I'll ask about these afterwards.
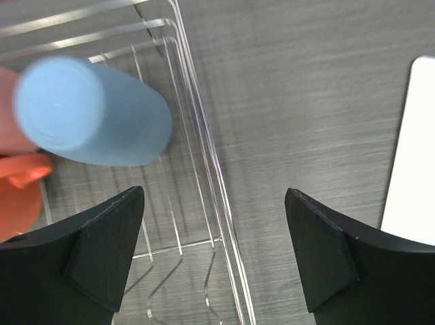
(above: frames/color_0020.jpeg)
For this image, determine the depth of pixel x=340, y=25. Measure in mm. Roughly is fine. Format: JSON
{"result_mm": 264}

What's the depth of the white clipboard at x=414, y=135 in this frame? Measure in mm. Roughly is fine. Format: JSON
{"result_mm": 262}

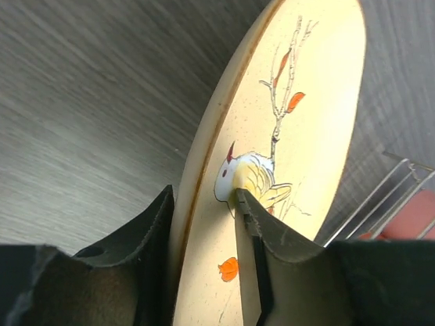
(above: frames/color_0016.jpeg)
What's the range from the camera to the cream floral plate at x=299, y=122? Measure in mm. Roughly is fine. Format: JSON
{"result_mm": 171}

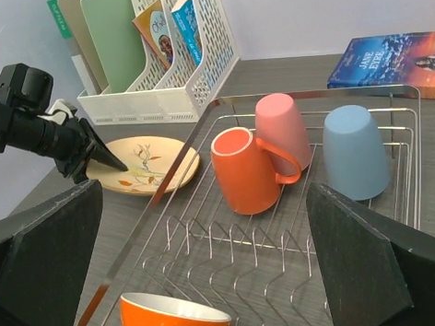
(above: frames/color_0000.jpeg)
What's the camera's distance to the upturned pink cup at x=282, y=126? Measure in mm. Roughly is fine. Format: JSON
{"result_mm": 483}

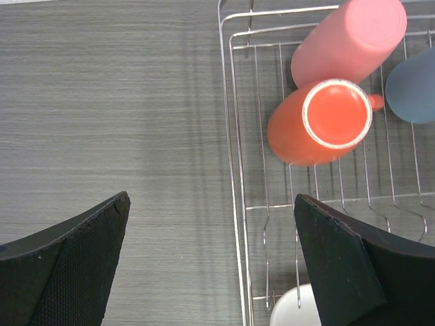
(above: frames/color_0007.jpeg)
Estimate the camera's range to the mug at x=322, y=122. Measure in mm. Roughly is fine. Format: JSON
{"result_mm": 220}

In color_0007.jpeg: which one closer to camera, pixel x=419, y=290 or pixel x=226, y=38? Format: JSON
{"result": "pixel x=419, y=290"}

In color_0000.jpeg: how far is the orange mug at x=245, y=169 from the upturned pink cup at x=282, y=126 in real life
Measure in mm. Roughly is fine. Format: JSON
{"result_mm": 80}

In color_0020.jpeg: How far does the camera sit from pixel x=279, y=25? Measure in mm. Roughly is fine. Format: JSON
{"result_mm": 266}

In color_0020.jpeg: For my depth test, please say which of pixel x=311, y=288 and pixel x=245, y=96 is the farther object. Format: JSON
{"result": "pixel x=245, y=96"}

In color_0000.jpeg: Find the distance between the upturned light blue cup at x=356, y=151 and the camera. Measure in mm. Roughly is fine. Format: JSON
{"result_mm": 415}

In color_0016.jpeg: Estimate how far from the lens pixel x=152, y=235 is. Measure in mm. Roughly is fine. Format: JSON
{"result_mm": 87}

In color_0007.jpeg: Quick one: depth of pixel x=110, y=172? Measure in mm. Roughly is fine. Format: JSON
{"result_mm": 355}

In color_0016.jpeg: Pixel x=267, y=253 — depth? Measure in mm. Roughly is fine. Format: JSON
{"result_mm": 70}

